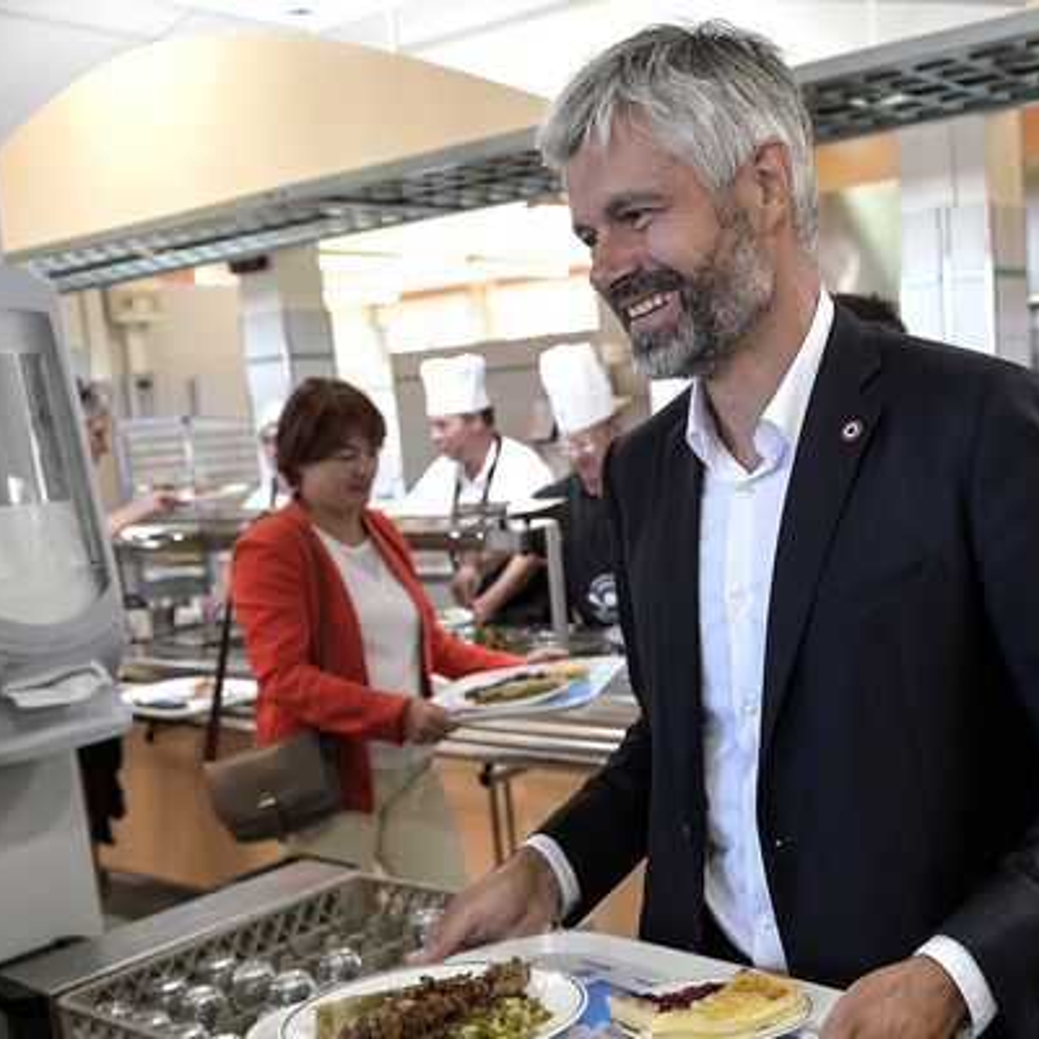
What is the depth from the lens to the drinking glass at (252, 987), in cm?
159.3
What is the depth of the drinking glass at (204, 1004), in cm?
155.2
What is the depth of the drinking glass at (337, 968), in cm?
163.5
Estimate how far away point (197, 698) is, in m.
3.63
